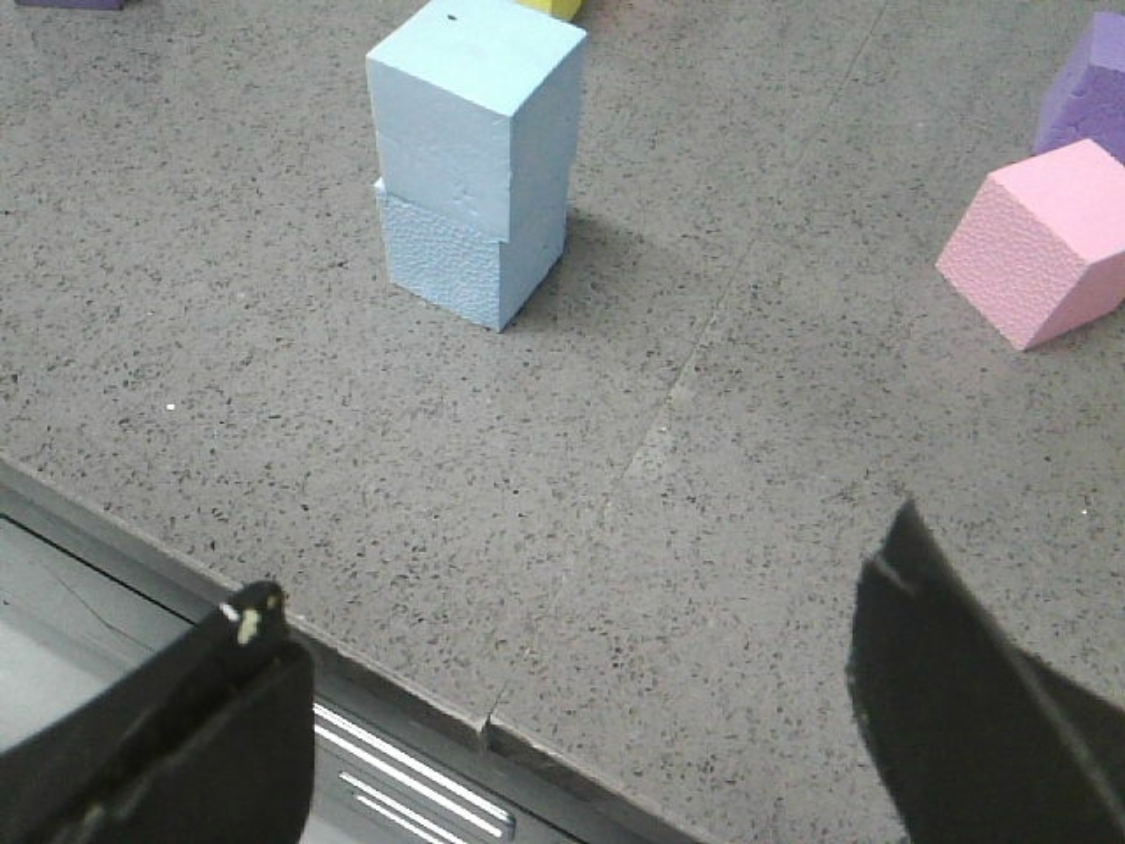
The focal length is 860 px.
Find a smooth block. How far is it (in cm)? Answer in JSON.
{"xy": [475, 83], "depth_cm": 30.0}
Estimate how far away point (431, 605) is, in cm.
31.7
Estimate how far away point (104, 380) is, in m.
0.364
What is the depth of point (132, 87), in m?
0.472
